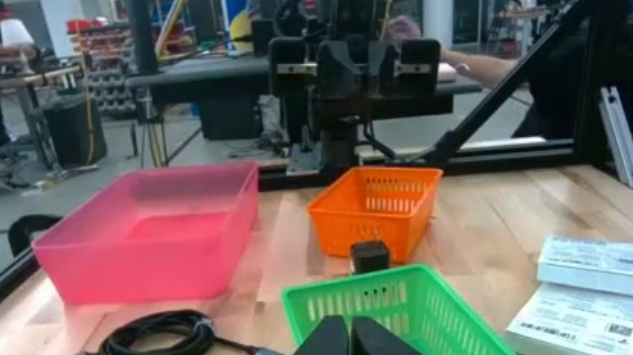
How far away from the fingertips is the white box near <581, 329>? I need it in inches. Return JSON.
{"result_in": 10.3}
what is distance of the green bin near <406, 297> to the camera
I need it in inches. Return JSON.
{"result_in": 13.8}
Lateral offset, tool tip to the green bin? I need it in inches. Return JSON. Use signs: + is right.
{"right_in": 2.4}
